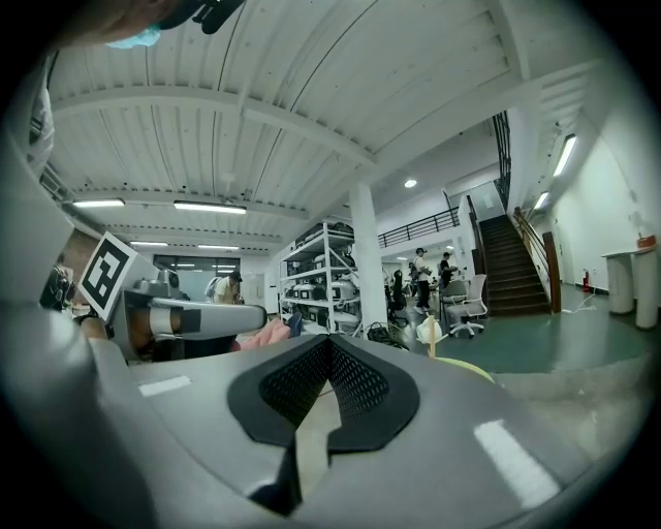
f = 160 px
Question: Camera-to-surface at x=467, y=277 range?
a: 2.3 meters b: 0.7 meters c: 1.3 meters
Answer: a: 2.3 meters

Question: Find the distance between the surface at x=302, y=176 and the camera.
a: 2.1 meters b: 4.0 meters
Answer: a: 2.1 meters

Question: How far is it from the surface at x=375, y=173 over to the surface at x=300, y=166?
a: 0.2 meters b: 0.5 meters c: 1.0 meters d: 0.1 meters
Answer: c: 1.0 meters

